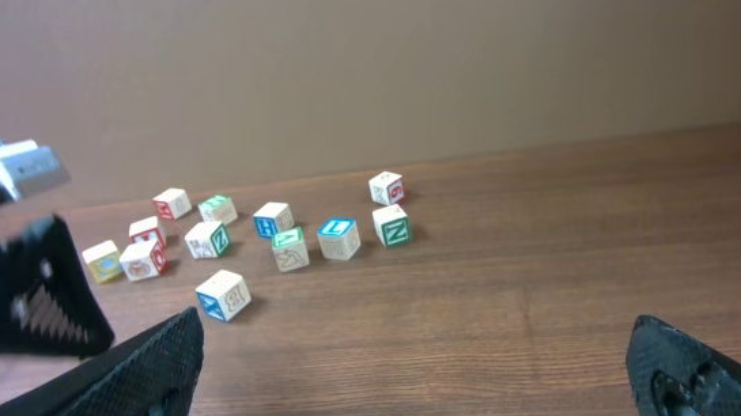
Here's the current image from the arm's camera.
1. gripper close to the blue-marked cube @ <273, 218>: should it move right or left to back off?
Right
2. With fingertips that can travel 0.2 meters in a straight line, would the gripper manage to reach the green-lettered cube @ <288, 242>? Yes or no?
No
